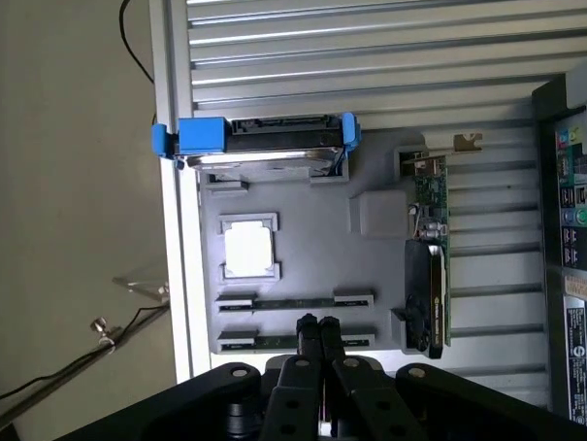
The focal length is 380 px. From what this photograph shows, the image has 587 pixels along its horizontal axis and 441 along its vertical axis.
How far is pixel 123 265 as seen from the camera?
125.6 centimetres

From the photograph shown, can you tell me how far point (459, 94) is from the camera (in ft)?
1.186

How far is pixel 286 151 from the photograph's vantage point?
0.217m

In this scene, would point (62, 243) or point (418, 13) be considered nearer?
point (418, 13)

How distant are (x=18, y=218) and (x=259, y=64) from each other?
4.240 feet

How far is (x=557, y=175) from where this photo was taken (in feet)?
1.124

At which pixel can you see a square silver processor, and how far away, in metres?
(247, 248), 0.353 metres

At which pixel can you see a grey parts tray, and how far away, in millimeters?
(299,223), 363 millimeters

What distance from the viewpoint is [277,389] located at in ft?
0.304

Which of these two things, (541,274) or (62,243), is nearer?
(541,274)

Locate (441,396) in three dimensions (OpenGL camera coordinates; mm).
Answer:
(37, -44, -94)

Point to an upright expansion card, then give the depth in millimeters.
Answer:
(432, 242), 297 millimeters

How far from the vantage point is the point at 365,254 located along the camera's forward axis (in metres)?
0.360

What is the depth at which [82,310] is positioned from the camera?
1266 millimetres

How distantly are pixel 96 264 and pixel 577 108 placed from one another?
1.326 meters

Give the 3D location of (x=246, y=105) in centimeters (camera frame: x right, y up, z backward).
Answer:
(-4.6, 11.3, -37.5)

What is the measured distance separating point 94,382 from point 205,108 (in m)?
1.221

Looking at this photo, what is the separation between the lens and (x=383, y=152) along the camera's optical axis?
36.0 cm

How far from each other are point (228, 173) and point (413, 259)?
16.5 cm
